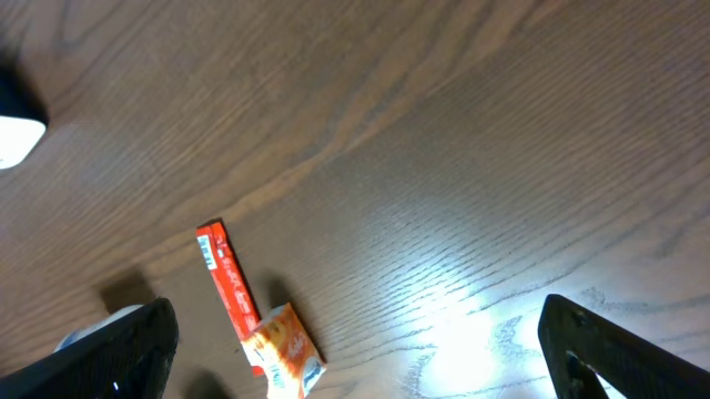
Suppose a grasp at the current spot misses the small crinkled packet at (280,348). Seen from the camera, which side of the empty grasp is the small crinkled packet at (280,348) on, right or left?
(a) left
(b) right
a

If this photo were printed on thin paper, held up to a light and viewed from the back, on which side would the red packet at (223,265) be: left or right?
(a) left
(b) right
b

